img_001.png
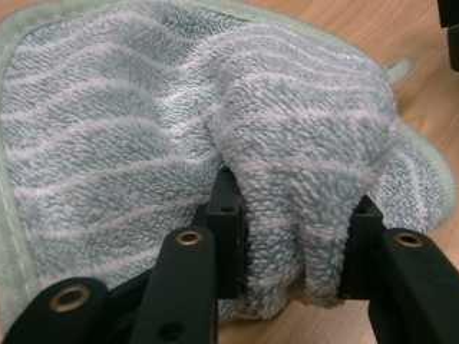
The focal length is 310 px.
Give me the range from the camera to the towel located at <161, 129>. Depth: 12.3cm.
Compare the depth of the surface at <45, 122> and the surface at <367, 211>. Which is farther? The surface at <45, 122>, I'd say.
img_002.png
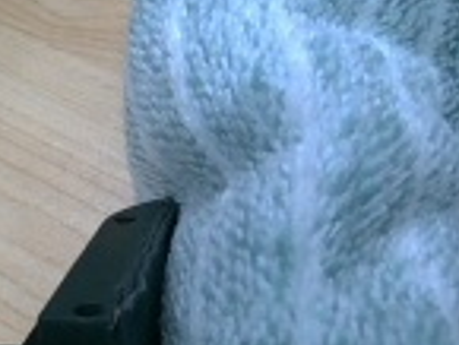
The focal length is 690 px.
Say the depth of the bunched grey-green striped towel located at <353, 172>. The bunched grey-green striped towel located at <353, 172> sits about 7.7cm away.
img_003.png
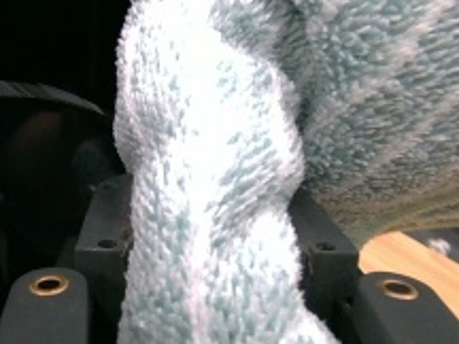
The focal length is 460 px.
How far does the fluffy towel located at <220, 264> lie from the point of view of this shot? The depth is 6.9cm.
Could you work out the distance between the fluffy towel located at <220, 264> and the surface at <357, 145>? About 4.0cm.
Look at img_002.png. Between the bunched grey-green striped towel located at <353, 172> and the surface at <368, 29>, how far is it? The distance is about 2.2cm.
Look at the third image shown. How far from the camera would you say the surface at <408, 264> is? 47.4cm, roughly.
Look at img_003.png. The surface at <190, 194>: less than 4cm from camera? no
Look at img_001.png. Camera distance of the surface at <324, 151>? 7.8cm.
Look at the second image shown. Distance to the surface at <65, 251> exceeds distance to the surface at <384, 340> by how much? The surface at <65, 251> sits 6.9cm further back.
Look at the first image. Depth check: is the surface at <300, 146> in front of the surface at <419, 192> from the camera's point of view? yes
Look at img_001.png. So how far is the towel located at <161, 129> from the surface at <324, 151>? Just about 6.9cm.
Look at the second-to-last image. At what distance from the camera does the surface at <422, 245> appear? Estimated at 7.7cm.
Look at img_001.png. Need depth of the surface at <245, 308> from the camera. Estimated at 8.7cm.
